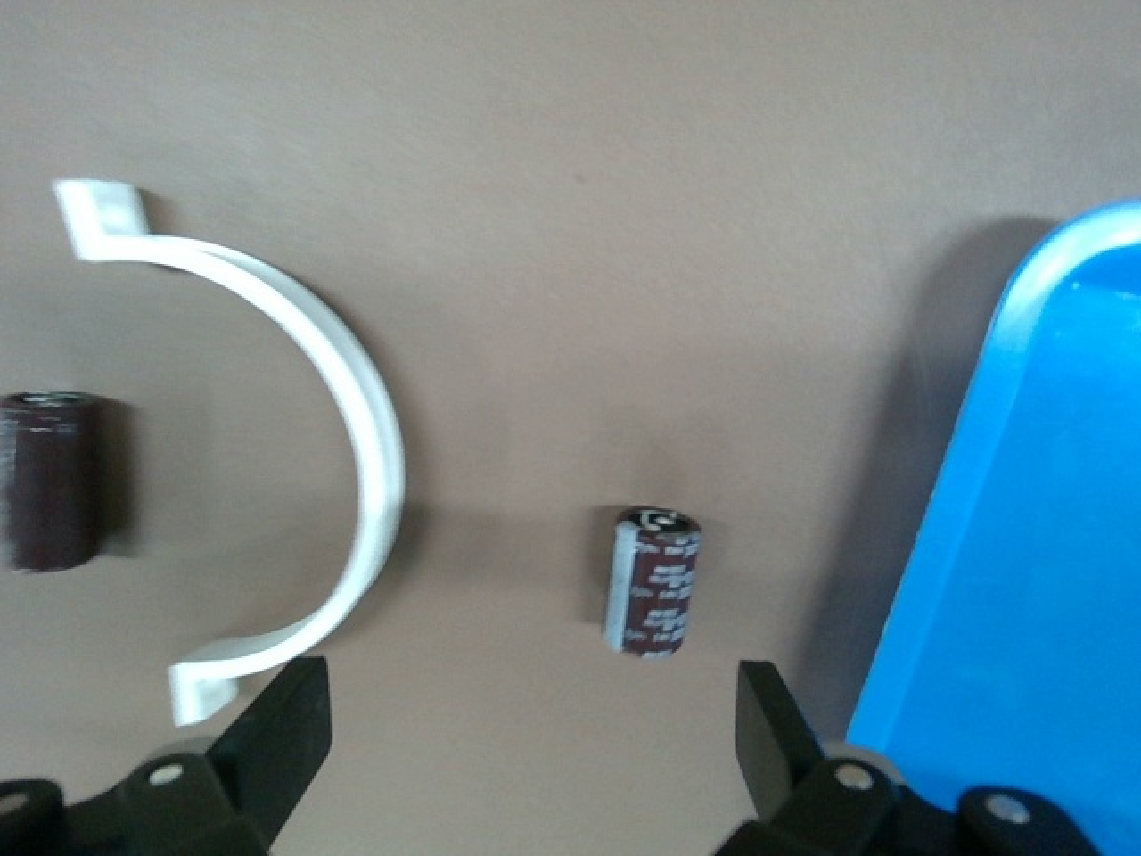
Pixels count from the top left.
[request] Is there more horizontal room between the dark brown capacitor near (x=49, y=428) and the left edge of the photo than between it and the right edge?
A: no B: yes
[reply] A
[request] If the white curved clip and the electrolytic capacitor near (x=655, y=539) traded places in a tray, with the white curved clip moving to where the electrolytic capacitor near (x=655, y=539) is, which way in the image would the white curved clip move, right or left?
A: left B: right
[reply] B
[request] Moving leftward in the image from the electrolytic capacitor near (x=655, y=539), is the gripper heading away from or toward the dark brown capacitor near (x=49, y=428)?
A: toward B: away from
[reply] A
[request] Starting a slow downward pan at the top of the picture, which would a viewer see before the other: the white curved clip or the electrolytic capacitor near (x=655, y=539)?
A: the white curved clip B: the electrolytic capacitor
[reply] A
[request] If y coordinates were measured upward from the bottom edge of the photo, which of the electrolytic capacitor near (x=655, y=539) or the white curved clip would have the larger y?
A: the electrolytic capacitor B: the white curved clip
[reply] B
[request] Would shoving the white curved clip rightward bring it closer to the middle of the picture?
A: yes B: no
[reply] A
